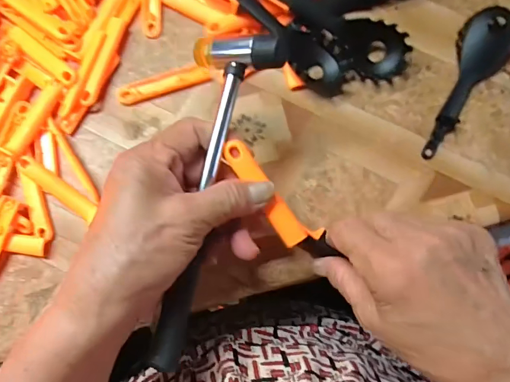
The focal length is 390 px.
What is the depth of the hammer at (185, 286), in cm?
23.7
